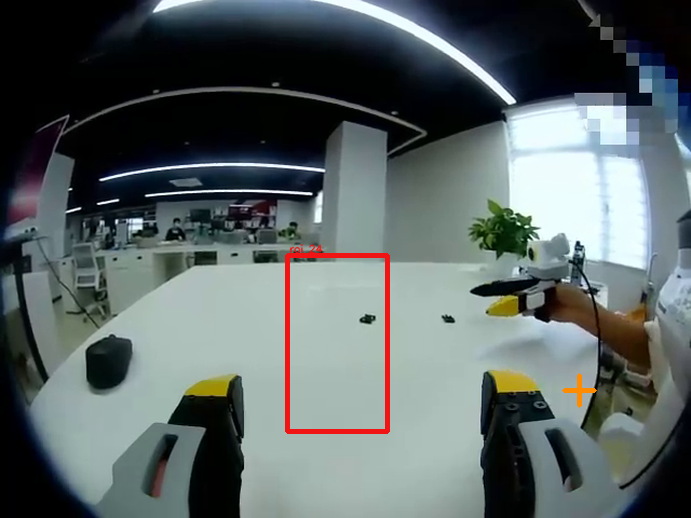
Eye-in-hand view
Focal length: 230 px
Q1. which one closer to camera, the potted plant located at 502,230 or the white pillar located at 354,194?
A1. the potted plant

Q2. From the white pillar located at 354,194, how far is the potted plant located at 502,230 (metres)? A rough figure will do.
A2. 2.3 meters

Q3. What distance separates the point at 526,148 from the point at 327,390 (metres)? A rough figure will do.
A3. 2.9 meters

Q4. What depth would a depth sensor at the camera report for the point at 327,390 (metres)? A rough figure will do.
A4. 0.2 meters

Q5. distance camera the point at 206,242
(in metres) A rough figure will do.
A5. 2.4 meters

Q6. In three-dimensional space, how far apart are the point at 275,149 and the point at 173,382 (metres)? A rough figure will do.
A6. 4.5 meters

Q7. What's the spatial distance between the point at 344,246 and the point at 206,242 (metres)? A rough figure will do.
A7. 1.8 meters

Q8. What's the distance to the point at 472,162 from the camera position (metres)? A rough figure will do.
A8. 2.4 meters

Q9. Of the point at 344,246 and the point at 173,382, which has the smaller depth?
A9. the point at 173,382

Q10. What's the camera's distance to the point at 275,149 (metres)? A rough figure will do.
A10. 3.7 meters

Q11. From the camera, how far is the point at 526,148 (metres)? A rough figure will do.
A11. 1.8 meters

